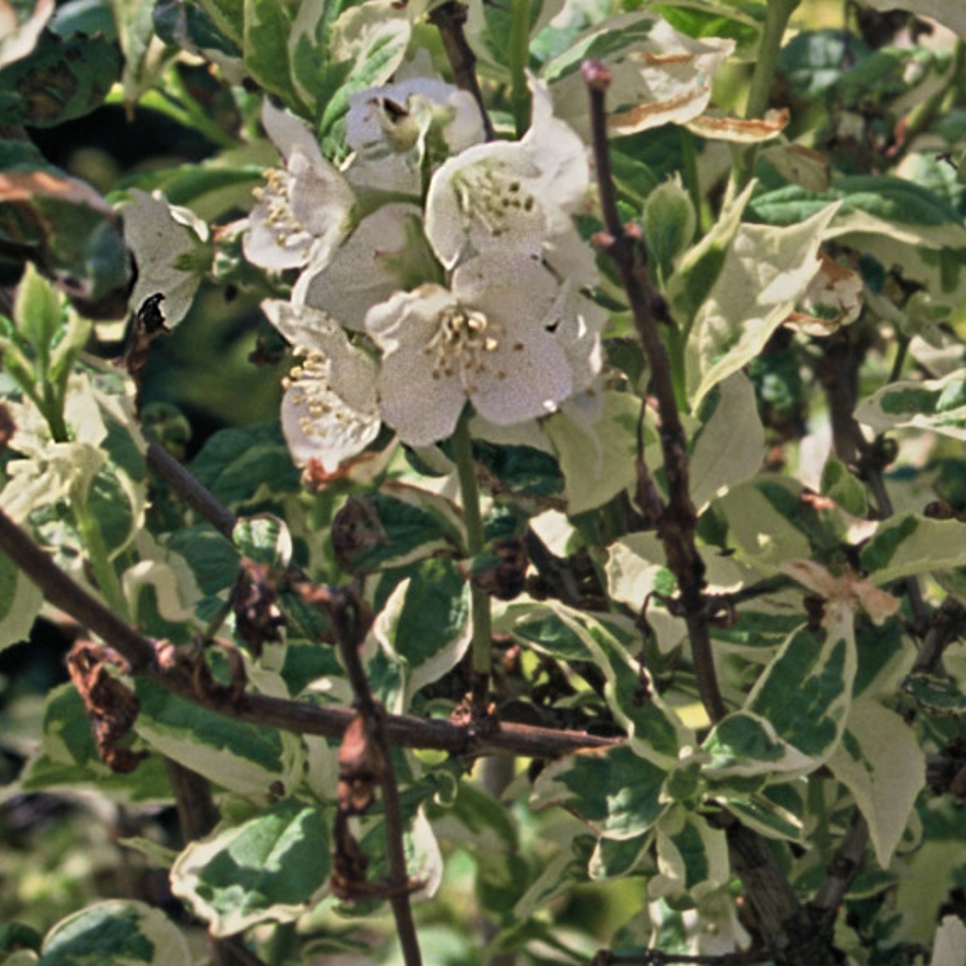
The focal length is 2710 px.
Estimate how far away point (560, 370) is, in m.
0.368
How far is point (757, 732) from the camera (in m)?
0.382
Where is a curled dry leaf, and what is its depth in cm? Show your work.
Pixel: (107, 705)
Edges: (85, 643), (128, 772)
Size in pixels = √((128 - 85)² + (772 - 643)²) = 136 px
True size ≈ 1.8 cm
Distance from the camera = focal length · true size / size in pixels = 2710 · 1.8 / 136 = 35.9 cm
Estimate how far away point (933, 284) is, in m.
0.486
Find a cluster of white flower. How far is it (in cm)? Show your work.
Pixel: (427, 272)
Edges: (338, 472), (472, 101)
Size in pixels = √((472 - 338)² + (472 - 101)²) = 394 px
True size ≈ 5.3 cm
Distance from the camera = focal length · true size / size in pixels = 2710 · 5.3 / 394 = 36.5 cm
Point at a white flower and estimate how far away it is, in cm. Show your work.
Pixel: (481, 348)
Edges: (381, 380), (597, 312)
Size in pixels = √((597 - 381)² + (380 - 312)²) = 226 px
True size ≈ 3.0 cm
Distance from the camera = focal length · true size / size in pixels = 2710 · 3.0 / 226 = 36.0 cm
